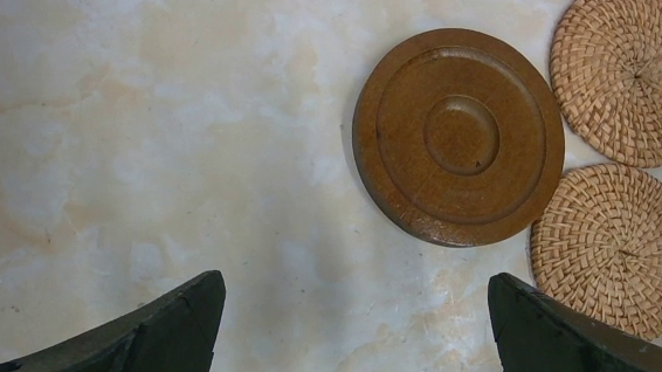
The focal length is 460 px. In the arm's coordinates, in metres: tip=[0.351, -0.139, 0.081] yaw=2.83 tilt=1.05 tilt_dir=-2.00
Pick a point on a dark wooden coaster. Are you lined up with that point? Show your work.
Dark wooden coaster: at (457, 129)
Spot straight below the gripper: (331, 290)
Offset right in the picture: about 0.063 m
Offset up in the picture: about 0.079 m
Picture right, in the arm's axes = (cos(yaw), sin(yaw)) = (cos(2.83), sin(2.83)) = (-0.952, 0.307)
Picture up, in the arm's axes = (-sin(yaw), cos(yaw)) = (-0.307, -0.952)
Move = offset right * picture right + offset up * picture up = 0.063 * (-0.952, 0.307) + 0.079 * (-0.307, -0.952) = (-0.084, -0.056) m
Target = tip + move = (0.351, -0.139) + (-0.084, -0.056) = (0.267, -0.195) m
Length of the move = sqrt((-0.084)^2 + (-0.056)^2) = 0.101 m
Lined up (within 0.02 m)? 0.101 >= 0.02, so no
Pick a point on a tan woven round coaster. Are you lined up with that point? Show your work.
Tan woven round coaster: at (632, 68)
Spot straight below the gripper: (331, 290)
Offset right in the picture: about 0.168 m
Offset up in the picture: about 0.124 m
Picture right, in the arm's axes = (cos(yaw), sin(yaw)) = (cos(2.83), sin(2.83)) = (-0.952, 0.307)
Picture up, in the arm's axes = (-sin(yaw), cos(yaw)) = (-0.307, -0.952)
Move = offset right * picture right + offset up * picture up = 0.168 * (-0.952, 0.307) + 0.124 * (-0.307, -0.952) = (-0.198, -0.066) m
Target = tip + move = (0.351, -0.139) + (-0.198, -0.066) = (0.153, -0.205) m
Length of the move = sqrt((-0.198)^2 + (-0.066)^2) = 0.209 m
Lined up (within 0.02 m)? 0.209 >= 0.02, so no
